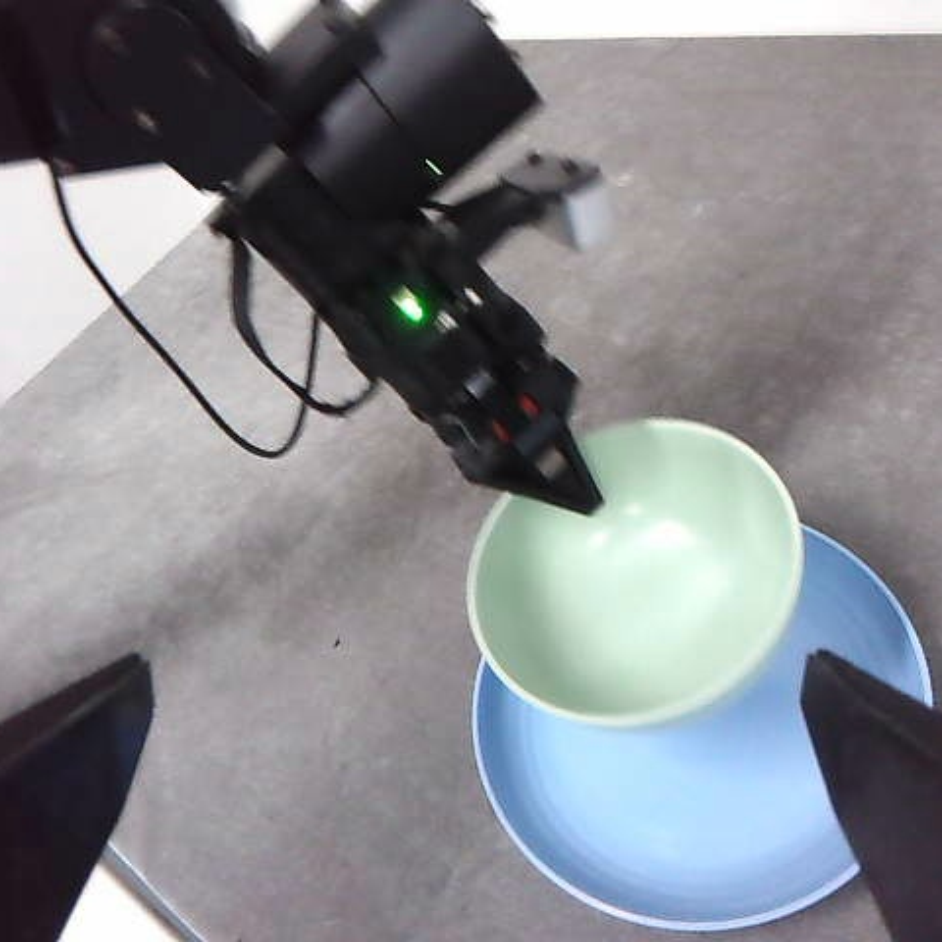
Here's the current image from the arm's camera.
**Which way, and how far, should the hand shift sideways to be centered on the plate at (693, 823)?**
92 mm to the right.

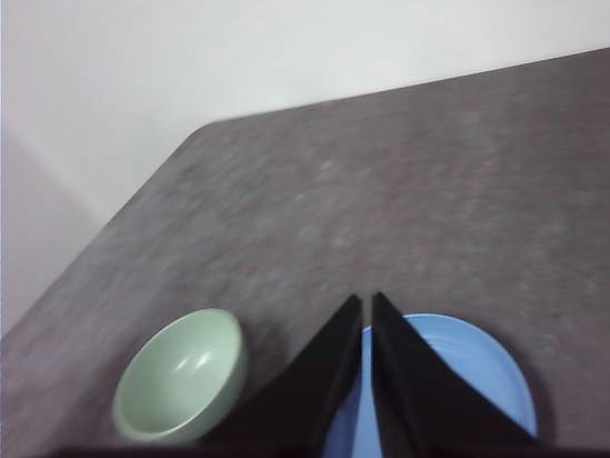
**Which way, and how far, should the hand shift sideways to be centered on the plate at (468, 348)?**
88 mm to the right.

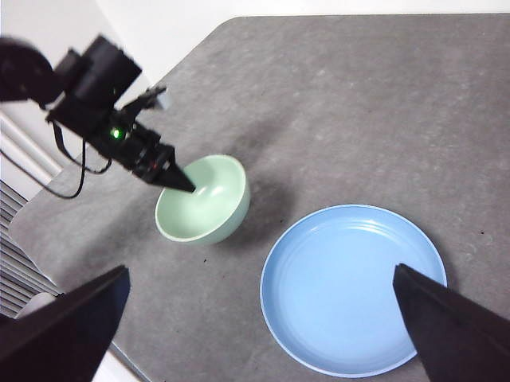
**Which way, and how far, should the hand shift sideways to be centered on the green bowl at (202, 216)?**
85 mm to the left.

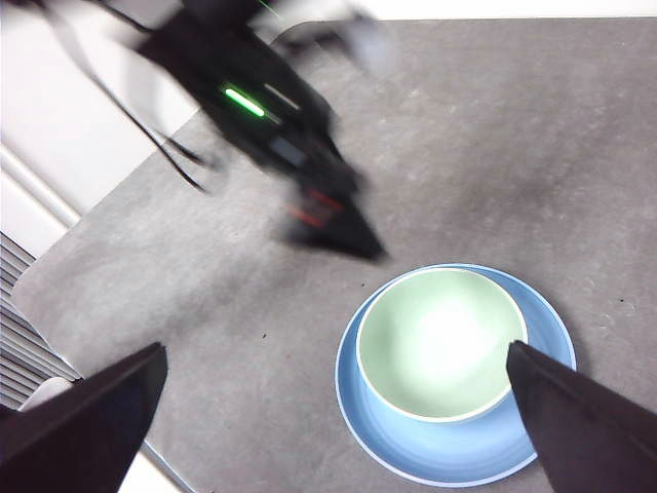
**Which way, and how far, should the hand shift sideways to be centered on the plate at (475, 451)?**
108 mm to the right.

